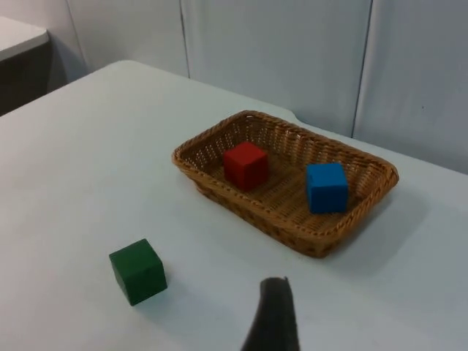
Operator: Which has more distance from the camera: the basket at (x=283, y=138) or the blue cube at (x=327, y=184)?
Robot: the basket
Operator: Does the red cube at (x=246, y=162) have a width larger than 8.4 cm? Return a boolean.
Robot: false
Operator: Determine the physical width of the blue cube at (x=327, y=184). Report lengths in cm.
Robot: 5.5 cm
